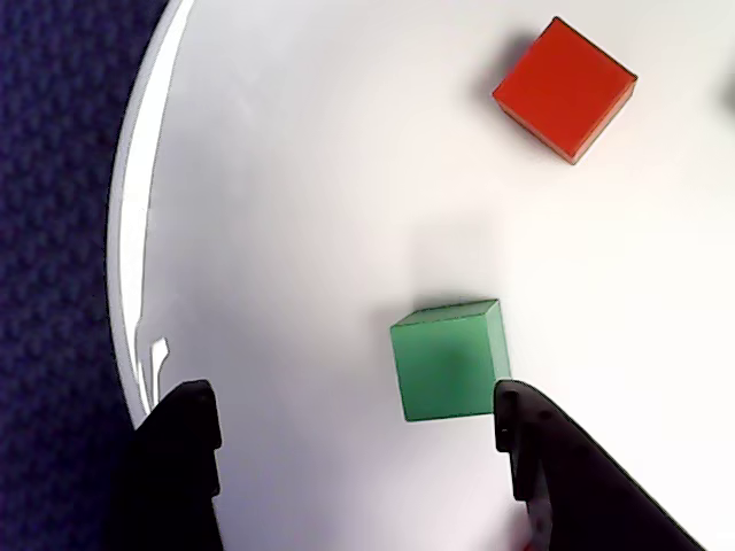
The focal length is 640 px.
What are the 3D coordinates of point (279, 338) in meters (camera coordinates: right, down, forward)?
(-0.032, 0.016, 0.149)

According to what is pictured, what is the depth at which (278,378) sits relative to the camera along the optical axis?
0.488 feet

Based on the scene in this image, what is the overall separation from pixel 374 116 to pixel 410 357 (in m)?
0.06

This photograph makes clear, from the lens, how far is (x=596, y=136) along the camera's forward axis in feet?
0.42

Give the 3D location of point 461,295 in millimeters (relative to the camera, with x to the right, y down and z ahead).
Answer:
(10, 5, 140)

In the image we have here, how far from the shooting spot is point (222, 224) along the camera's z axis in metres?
0.15

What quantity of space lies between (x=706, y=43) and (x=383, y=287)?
0.10m

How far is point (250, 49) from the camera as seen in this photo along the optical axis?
5.76 inches

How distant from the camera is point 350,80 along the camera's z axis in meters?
0.14

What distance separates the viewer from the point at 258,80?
148mm

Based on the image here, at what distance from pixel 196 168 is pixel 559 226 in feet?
0.30

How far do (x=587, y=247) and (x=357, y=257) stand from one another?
0.05 meters

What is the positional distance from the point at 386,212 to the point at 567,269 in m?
0.04

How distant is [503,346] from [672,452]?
0.158ft

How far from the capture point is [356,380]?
14.5 cm

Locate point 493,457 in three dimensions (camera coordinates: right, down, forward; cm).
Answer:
(1.8, 4.2, 13.8)

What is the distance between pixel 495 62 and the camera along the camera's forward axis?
136 mm

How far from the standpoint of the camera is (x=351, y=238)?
145 mm
